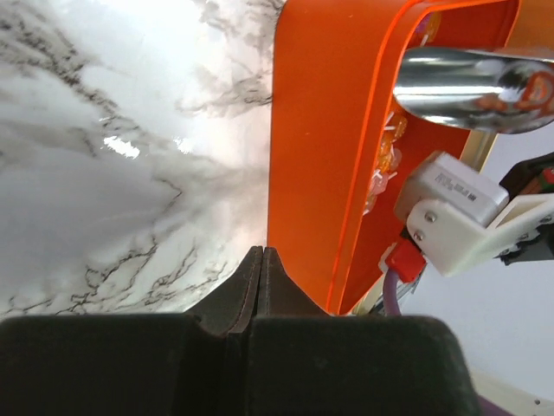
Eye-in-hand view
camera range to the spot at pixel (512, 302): 727 mm
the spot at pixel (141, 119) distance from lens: 120 mm
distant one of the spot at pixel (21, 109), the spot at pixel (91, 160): The spot at pixel (91, 160)
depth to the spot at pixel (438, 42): 260 mm
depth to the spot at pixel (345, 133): 145 mm
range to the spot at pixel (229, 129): 155 mm
